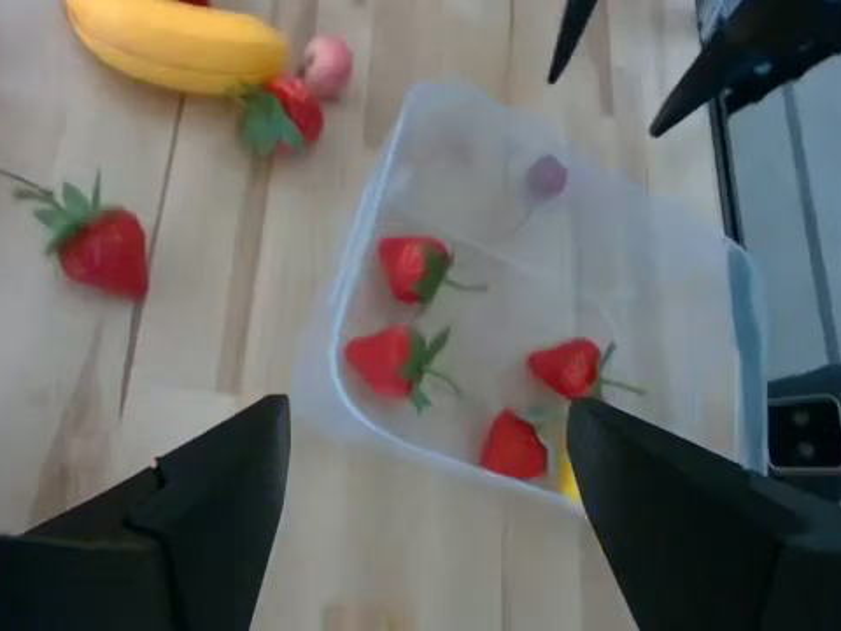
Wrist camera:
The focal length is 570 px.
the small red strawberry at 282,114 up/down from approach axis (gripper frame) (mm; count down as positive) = -56
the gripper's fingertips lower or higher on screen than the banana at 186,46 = lower
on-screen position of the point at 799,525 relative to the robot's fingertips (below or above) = below
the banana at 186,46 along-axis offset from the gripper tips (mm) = 162
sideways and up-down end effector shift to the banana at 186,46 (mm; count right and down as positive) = (-91, -83)
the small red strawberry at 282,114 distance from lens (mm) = 249
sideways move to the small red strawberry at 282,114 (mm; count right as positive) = -53
